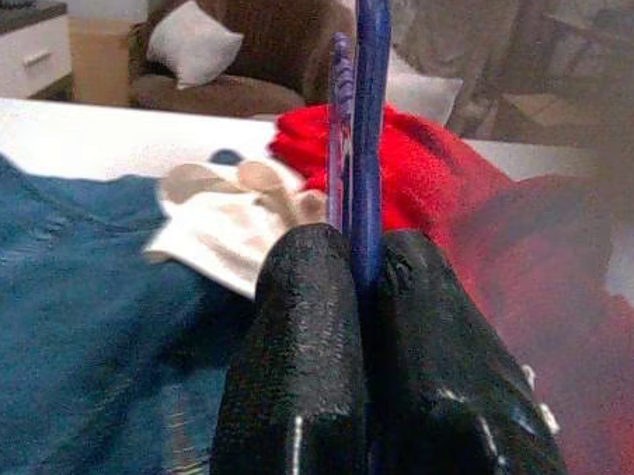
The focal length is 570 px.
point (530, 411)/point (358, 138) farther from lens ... point (358, 138)
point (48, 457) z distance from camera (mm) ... 202
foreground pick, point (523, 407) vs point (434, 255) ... point (523, 407)
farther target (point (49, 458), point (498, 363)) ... point (49, 458)
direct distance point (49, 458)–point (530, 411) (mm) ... 192
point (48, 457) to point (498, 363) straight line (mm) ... 190
